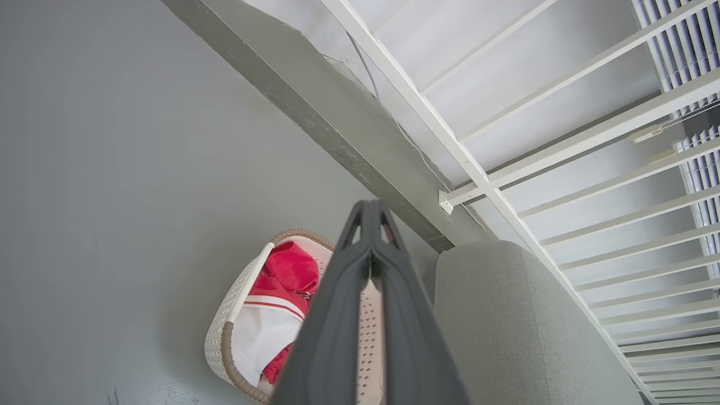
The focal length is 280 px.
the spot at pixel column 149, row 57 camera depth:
520 mm
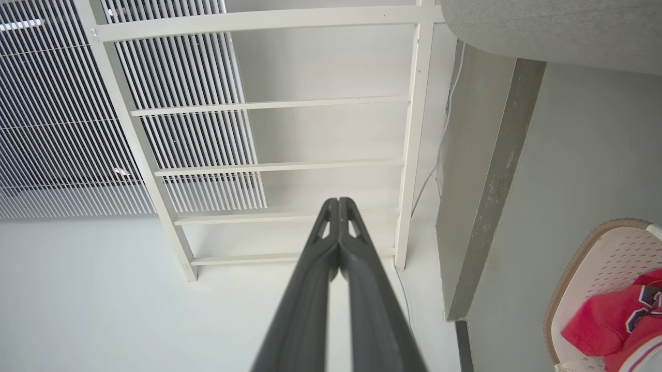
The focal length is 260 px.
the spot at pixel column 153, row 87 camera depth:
738 mm
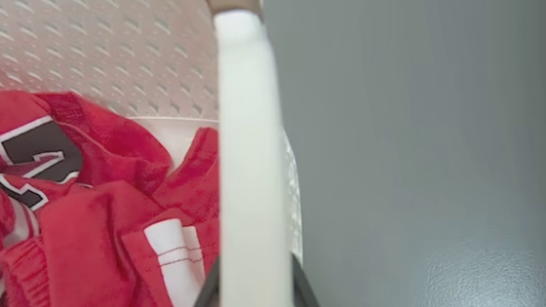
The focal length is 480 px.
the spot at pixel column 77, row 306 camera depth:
167 mm
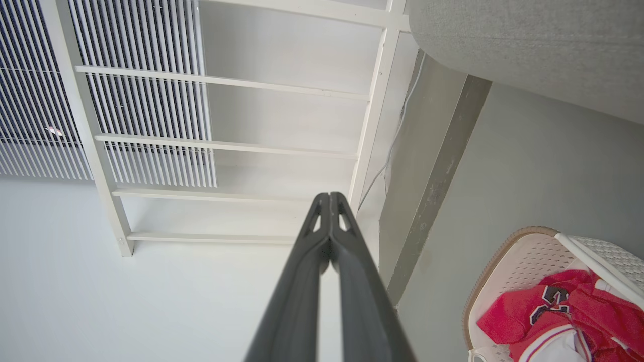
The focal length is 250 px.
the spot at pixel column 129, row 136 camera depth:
745 mm
